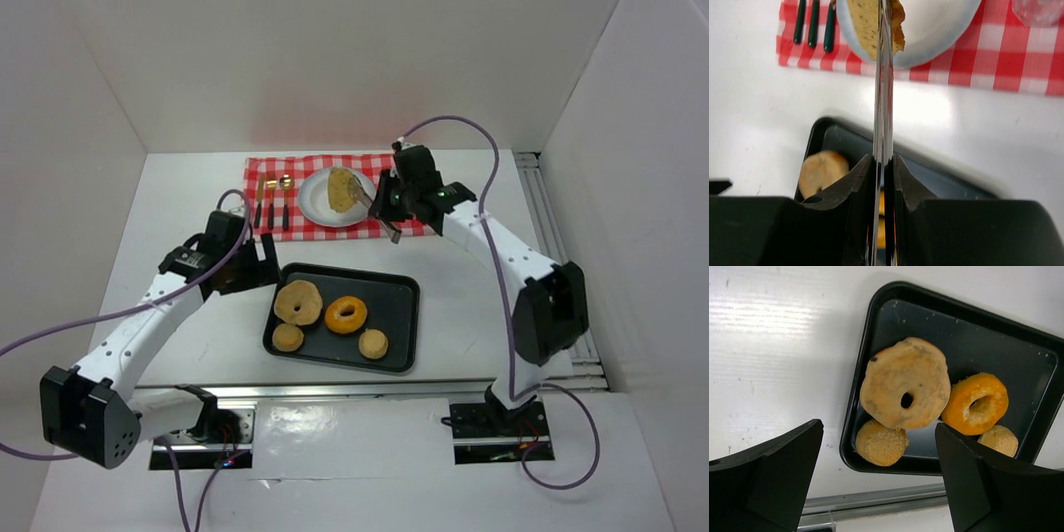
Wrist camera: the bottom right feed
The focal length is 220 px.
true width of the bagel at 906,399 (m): 0.103
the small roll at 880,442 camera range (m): 0.270
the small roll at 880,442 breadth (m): 0.066
